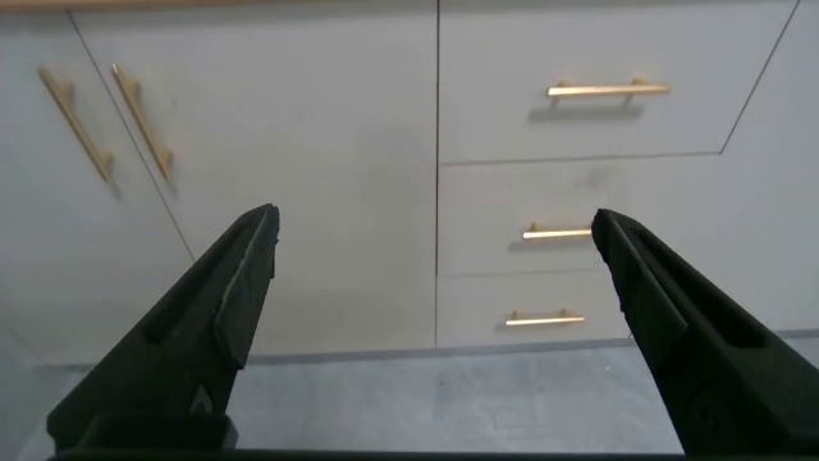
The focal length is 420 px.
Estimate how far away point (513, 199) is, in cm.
59.4
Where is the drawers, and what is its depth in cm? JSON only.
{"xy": [589, 128], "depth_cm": 52.7}
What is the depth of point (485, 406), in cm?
83.5
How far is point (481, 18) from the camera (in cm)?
43.7
